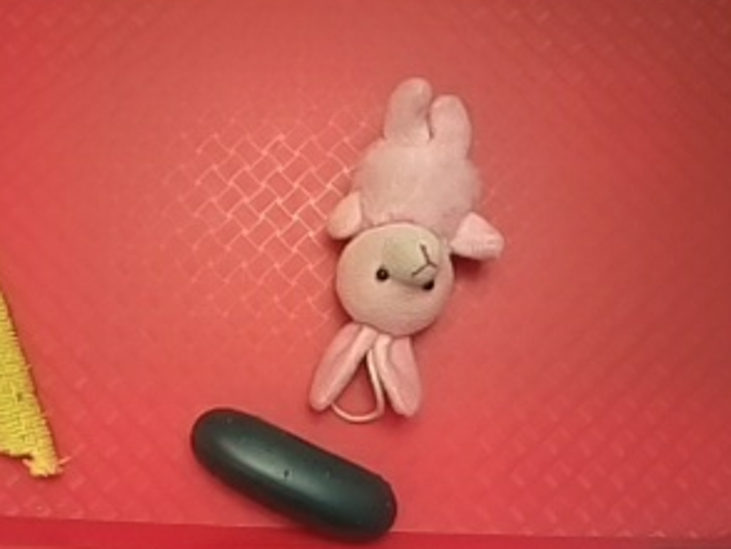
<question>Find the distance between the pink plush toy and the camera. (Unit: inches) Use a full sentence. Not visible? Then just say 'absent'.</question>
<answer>The distance from the camera to the pink plush toy is 11.1 inches.</answer>
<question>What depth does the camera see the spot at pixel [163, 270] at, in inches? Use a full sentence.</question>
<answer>The estimated depth of the spot at pixel [163, 270] from the camera is 11.6 inches.</answer>
